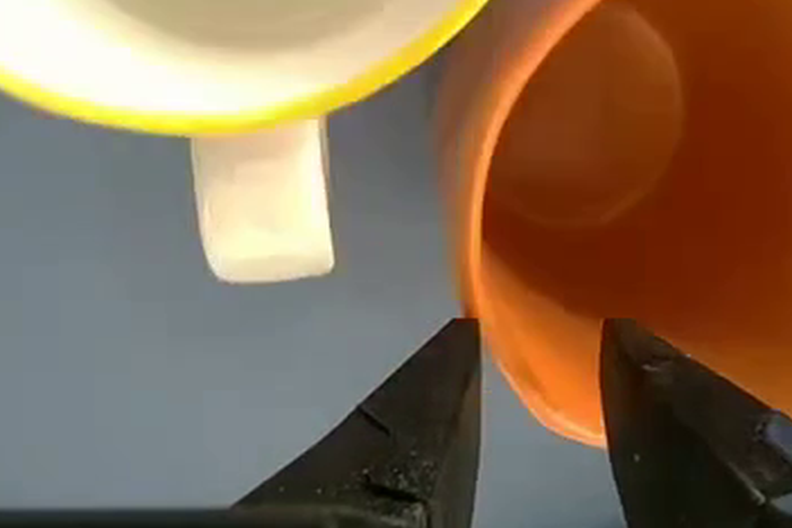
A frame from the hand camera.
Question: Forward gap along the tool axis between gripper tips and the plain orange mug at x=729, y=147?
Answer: Estimated 81 mm.

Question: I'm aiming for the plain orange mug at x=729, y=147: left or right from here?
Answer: Right for the plain orange mug at x=729, y=147.

